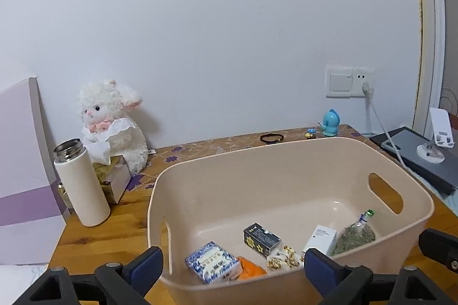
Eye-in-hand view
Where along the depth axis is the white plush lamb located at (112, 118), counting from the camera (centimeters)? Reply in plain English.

The distance between the lens and the white plush lamb located at (112, 118) is 50.4 cm.

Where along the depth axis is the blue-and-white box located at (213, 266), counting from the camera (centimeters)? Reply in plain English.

The distance between the lens and the blue-and-white box located at (213, 266) is 29.1 cm.

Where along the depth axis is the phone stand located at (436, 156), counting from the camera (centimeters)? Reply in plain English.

The distance between the lens and the phone stand located at (436, 156) is 58.1 cm.

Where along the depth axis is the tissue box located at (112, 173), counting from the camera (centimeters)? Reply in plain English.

The distance between the lens and the tissue box located at (112, 173) is 46.5 cm.

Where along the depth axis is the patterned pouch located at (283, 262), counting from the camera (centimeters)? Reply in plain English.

The distance between the lens and the patterned pouch located at (283, 262) is 29.6 cm.

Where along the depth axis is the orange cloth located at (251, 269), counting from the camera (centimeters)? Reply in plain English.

The distance between the lens and the orange cloth located at (251, 269) is 30.2 cm.

